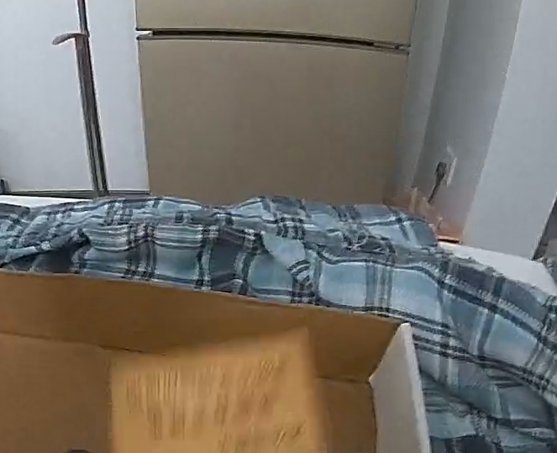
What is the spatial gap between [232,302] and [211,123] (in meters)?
0.861

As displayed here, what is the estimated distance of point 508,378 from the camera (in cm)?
23.0

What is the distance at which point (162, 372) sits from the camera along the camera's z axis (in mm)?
117

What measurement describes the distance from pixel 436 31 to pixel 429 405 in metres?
1.420

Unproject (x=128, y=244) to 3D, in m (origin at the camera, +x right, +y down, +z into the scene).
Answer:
(-0.082, 0.009, 0.276)

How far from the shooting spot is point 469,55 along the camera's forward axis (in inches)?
49.29

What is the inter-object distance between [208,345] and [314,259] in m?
0.085

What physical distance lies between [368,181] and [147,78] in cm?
50.4

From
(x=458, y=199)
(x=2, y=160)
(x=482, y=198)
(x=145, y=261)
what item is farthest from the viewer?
(x=2, y=160)

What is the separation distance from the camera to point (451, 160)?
1365 mm

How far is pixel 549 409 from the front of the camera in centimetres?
20.8

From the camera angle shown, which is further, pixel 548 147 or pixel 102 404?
pixel 548 147

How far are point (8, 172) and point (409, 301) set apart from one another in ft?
5.605

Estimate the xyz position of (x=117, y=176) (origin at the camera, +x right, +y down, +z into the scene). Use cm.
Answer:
(-52.5, -17.5, 164.9)

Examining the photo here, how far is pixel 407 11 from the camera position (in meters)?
0.909

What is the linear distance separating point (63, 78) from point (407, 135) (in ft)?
3.532

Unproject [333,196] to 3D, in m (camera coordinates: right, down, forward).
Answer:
(0.121, -0.068, 1.131)

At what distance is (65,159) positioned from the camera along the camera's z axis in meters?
1.614

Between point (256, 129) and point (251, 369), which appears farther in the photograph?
point (256, 129)

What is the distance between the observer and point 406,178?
5.468ft

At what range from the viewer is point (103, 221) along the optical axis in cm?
28.5

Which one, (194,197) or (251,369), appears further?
(194,197)

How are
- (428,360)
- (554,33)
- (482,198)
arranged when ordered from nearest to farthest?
(428,360)
(554,33)
(482,198)
